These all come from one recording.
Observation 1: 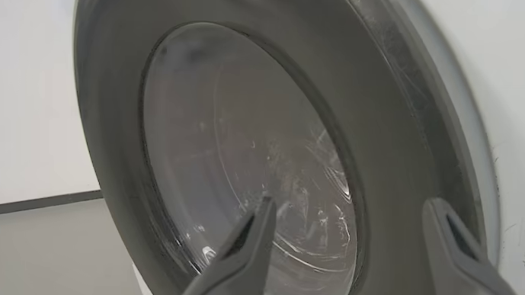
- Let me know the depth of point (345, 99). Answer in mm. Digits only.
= 194
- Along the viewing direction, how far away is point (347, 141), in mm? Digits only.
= 203
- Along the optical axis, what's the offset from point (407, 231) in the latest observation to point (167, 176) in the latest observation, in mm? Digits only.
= 263
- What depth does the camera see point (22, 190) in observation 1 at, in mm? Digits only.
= 1608
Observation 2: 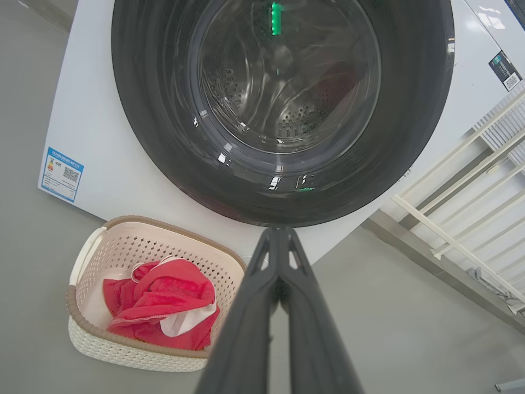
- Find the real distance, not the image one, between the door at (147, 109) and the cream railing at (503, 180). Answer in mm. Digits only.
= 1776
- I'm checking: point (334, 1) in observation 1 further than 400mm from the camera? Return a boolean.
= false
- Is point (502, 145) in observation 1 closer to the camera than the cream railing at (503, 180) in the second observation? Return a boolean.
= true
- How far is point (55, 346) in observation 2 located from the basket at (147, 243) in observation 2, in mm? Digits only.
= 201
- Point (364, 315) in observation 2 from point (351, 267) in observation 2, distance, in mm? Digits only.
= 213
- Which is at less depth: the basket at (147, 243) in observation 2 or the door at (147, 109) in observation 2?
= door
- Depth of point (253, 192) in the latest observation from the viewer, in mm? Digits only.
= 478
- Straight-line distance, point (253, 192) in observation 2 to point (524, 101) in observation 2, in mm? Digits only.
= 1506
